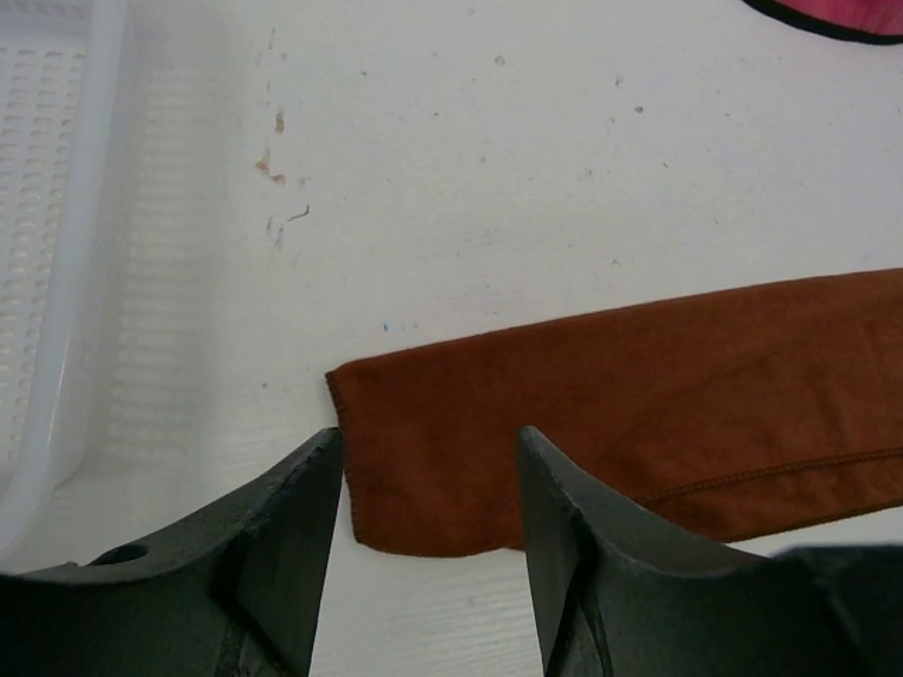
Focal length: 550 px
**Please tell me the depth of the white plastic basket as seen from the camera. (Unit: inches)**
roughly 13.4 in

